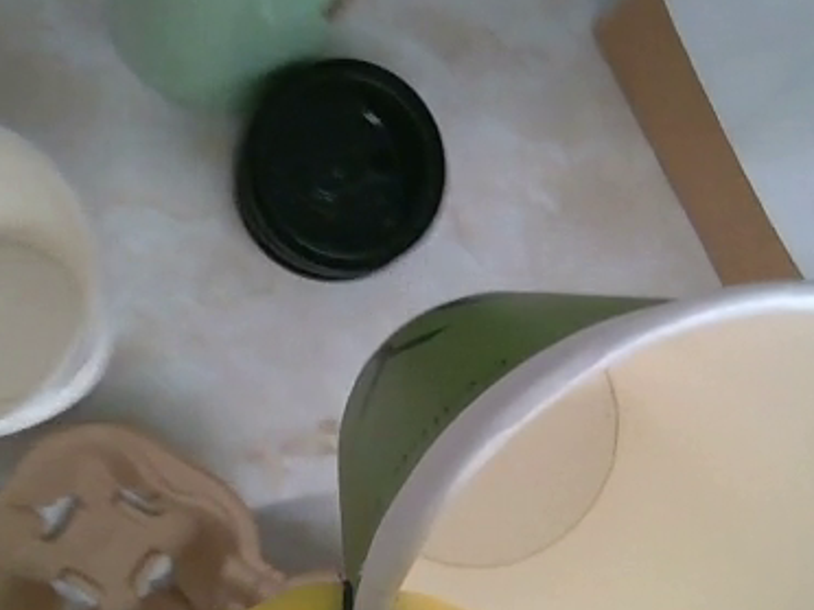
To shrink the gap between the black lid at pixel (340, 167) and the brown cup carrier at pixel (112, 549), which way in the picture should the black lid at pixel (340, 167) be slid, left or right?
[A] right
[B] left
B
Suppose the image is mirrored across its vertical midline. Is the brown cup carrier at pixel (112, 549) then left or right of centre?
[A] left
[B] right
B
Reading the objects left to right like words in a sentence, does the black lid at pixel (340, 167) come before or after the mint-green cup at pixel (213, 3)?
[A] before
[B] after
B
